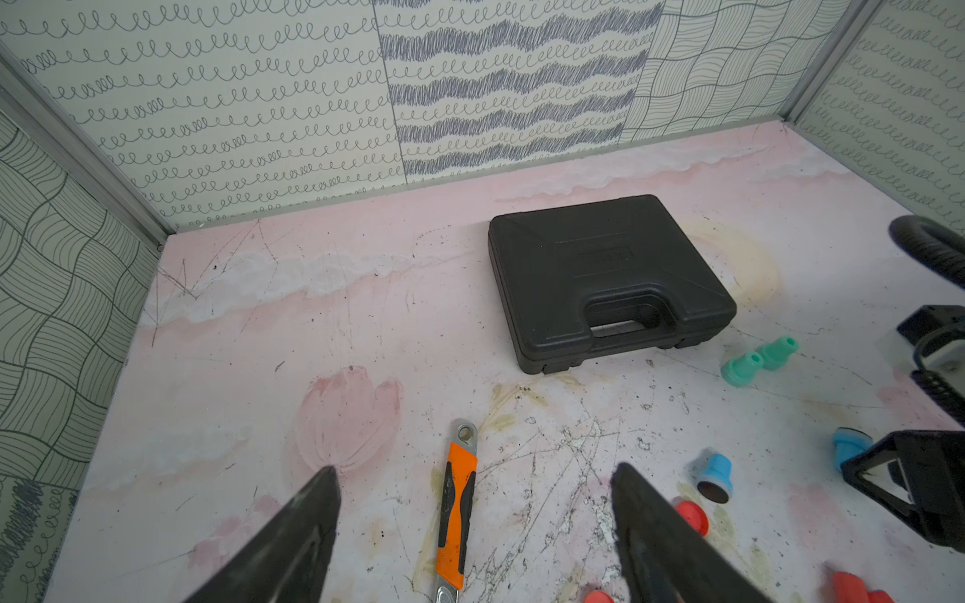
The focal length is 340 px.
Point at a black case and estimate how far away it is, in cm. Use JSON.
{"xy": [591, 265], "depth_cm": 38.0}
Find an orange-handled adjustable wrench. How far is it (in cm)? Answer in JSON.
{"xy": [460, 466], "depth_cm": 31.2}
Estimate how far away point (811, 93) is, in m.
0.677
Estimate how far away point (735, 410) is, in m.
0.353
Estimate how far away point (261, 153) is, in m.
0.492
